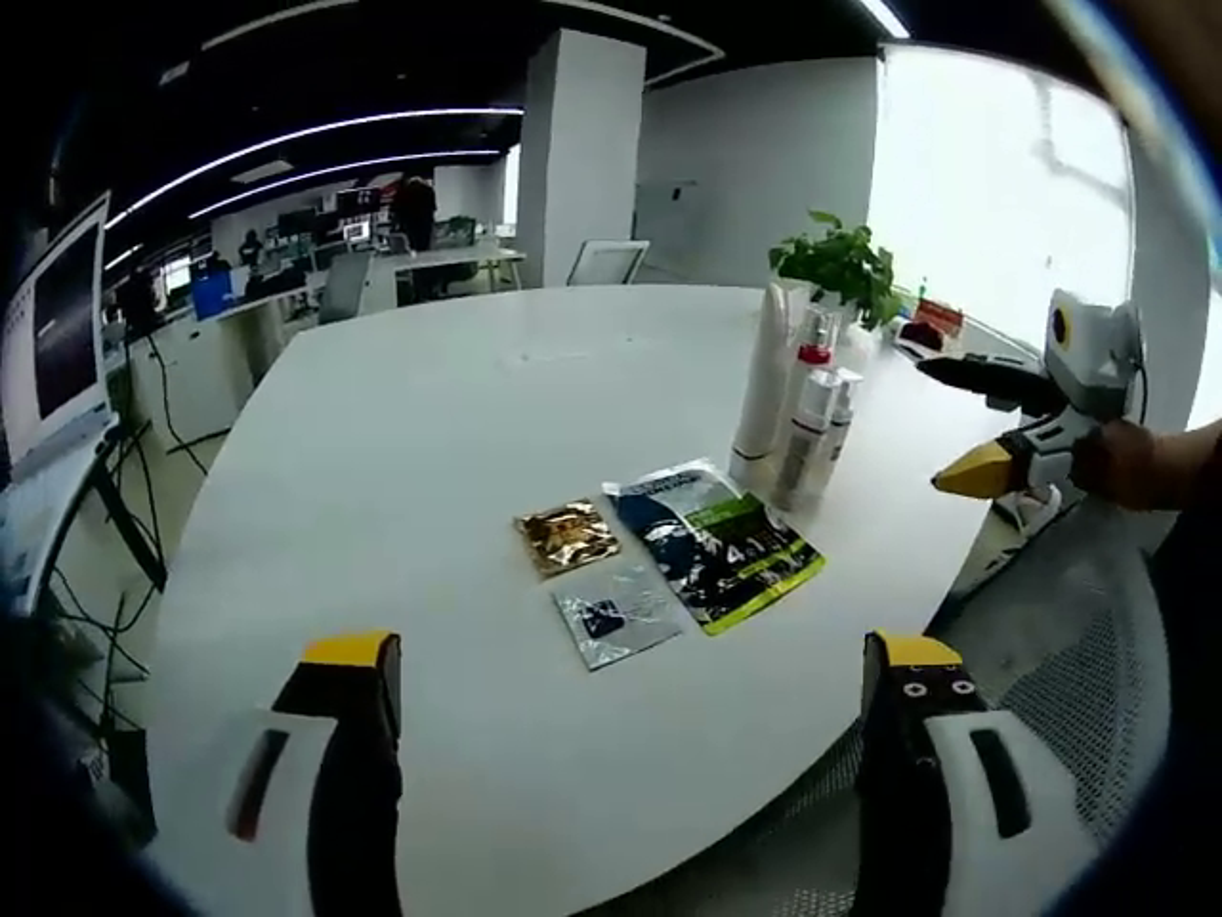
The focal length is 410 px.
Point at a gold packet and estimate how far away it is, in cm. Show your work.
Pixel: (566, 535)
Edges: (529, 549), (606, 522)
Span in the image = sqrt((606 - 529)**2 + (549 - 522)**2) = 82 px
Real span ~ 6.4 cm
Depth = focal length * real span / span in the image = 410 * 6.4 / 82 = 32.0 cm
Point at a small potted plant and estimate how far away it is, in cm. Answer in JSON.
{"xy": [846, 272], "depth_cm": 82.4}
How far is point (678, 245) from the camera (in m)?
3.208
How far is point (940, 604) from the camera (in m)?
0.239
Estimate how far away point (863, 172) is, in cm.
172.4
